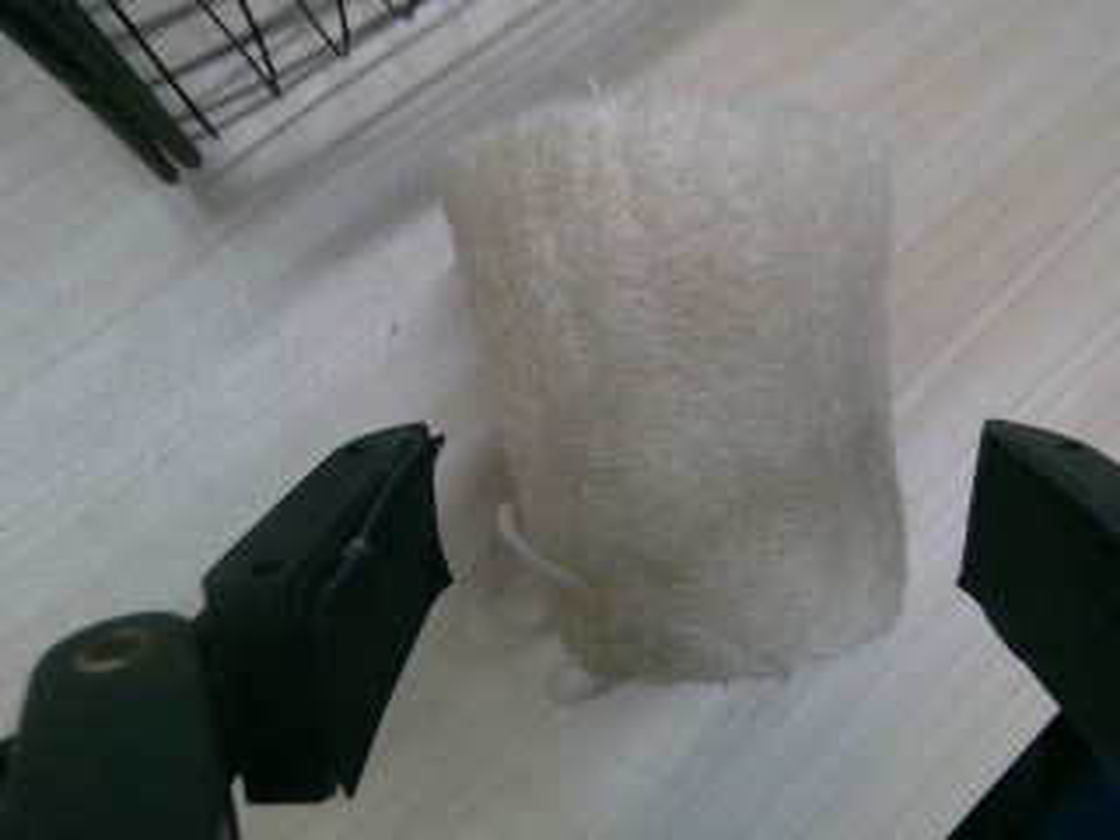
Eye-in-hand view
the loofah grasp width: 5 centimetres
